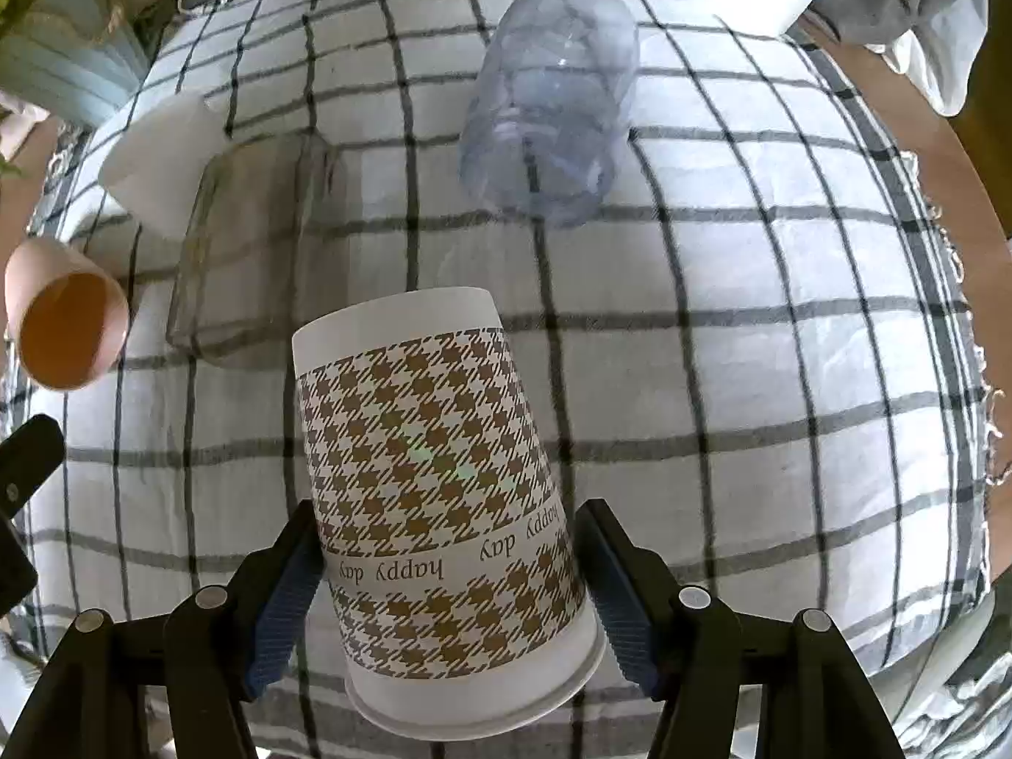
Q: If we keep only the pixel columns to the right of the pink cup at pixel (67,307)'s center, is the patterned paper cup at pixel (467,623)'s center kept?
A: Yes
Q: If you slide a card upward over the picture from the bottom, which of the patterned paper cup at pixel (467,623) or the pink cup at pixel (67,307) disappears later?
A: The pink cup
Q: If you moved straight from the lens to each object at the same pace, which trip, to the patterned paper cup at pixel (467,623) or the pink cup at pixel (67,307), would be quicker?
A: The patterned paper cup
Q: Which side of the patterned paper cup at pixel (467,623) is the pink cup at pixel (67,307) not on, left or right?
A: Right
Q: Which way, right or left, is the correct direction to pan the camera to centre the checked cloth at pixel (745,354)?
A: Right
